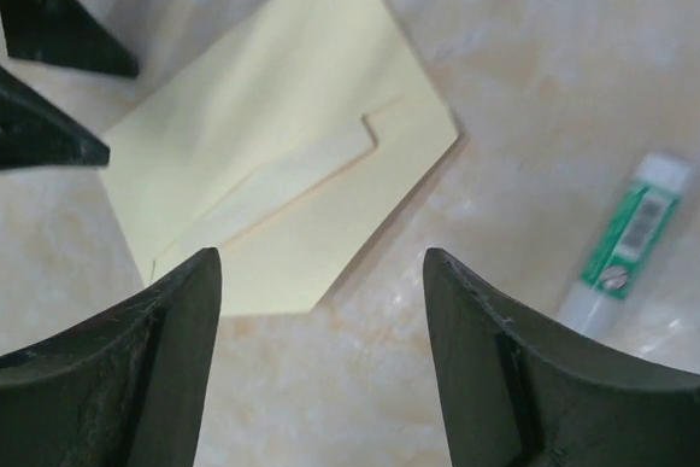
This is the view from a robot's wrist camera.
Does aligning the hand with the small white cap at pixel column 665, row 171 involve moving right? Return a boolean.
true

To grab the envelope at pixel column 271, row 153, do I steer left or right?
Left, as far as I can tell.

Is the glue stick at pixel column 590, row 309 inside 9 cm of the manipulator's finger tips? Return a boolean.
false

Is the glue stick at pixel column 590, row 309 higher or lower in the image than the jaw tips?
The glue stick at pixel column 590, row 309 is lower in the image.

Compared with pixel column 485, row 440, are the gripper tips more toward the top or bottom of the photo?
The gripper tips are nearer the top of the photo than pixel column 485, row 440.

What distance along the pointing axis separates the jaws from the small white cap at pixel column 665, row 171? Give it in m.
0.065 m in the pointing direction.

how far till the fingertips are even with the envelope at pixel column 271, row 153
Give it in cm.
Still 12.7 cm.

